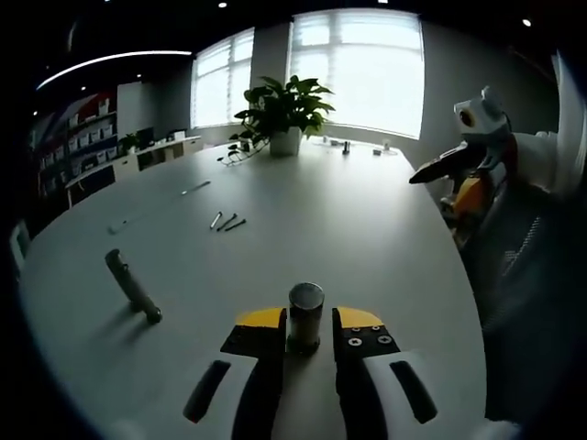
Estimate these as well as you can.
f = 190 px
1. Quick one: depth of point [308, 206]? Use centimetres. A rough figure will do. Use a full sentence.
In this image, the depth of point [308, 206] is roughly 35 centimetres.
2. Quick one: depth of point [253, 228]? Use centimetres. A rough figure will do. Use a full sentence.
In this image, the depth of point [253, 228] is roughly 28 centimetres.
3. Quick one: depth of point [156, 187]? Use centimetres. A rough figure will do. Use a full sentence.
In this image, the depth of point [156, 187] is roughly 44 centimetres.
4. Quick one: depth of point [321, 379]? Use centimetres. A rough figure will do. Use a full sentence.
In this image, the depth of point [321, 379] is roughly 11 centimetres.
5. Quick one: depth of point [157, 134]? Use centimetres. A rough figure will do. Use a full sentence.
In this image, the depth of point [157, 134] is roughly 380 centimetres.
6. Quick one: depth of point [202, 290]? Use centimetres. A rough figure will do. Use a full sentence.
In this image, the depth of point [202, 290] is roughly 17 centimetres.
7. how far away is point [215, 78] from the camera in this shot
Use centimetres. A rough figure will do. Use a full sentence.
Point [215, 78] has a depth from the camera of 268 centimetres.
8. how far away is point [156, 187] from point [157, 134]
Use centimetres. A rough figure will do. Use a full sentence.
The straight-line distance between point [157, 134] and point [156, 187] is 554 centimetres.
